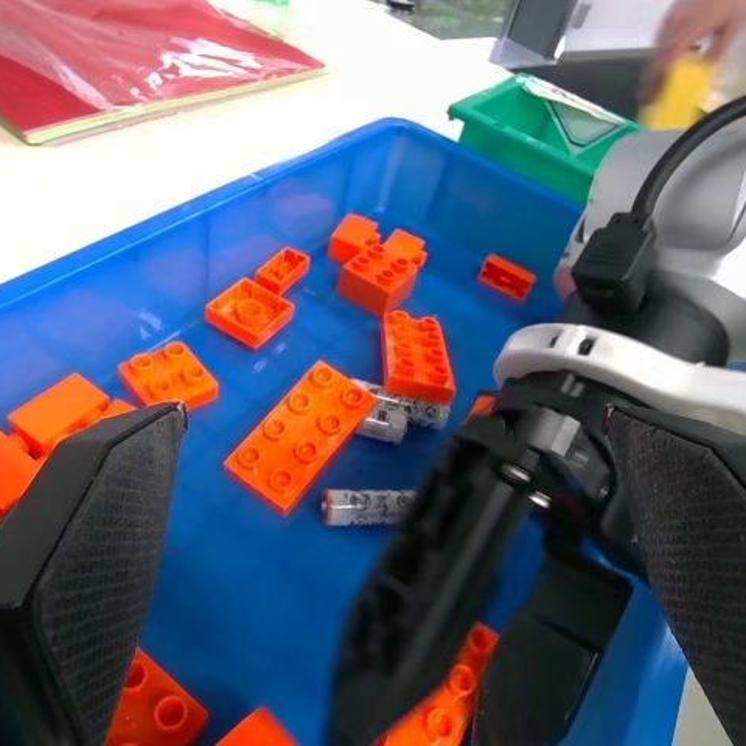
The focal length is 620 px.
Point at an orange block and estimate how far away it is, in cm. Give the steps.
Position in the image: (325, 407)
Edge pixels: (272, 410), (331, 458)
Size in pixels = sqrt((331 - 272)**2 + (458 - 410)**2) = 76 px
Actual size ~ 3.0 cm
Depth = focal length * actual size / size in pixels = 620 * 3.0 / 76 = 24.5 cm
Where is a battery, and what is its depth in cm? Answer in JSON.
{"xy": [345, 505], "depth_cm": 22.0}
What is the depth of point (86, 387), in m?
0.229
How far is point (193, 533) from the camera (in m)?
0.215
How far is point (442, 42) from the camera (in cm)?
72.5
